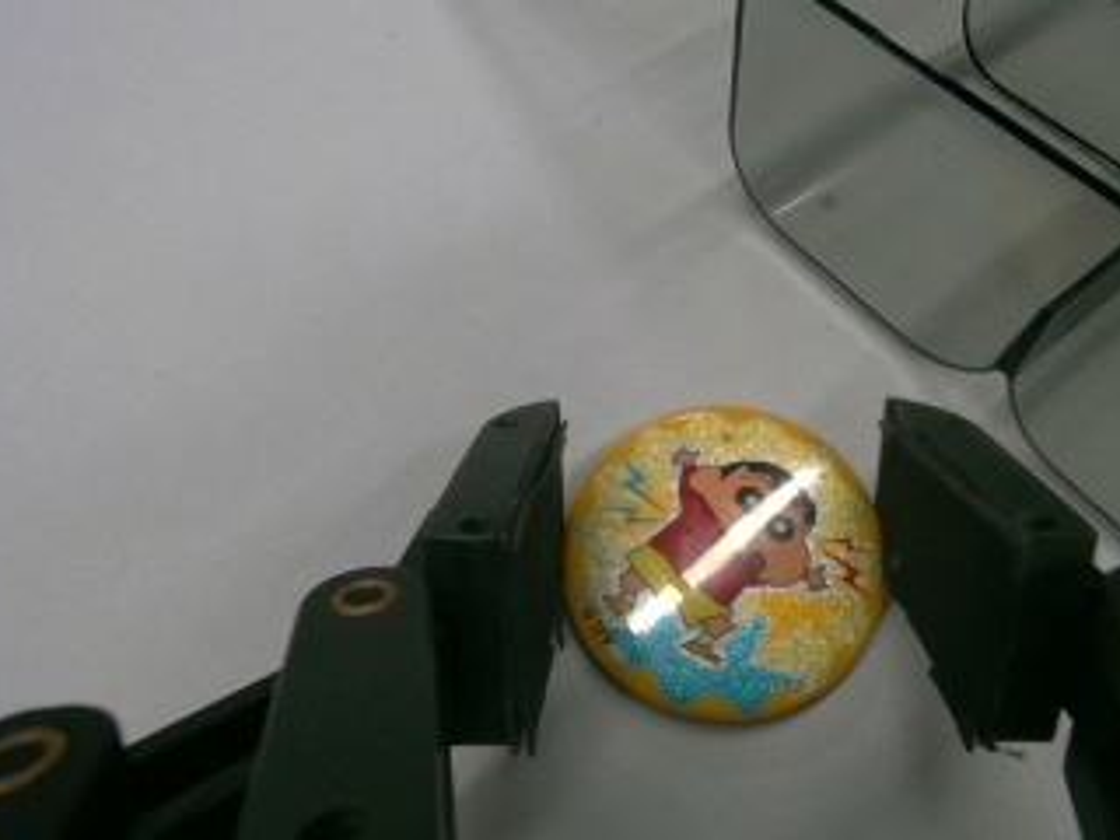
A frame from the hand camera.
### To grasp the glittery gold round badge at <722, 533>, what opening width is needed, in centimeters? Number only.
3.7

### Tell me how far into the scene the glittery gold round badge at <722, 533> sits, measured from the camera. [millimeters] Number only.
89

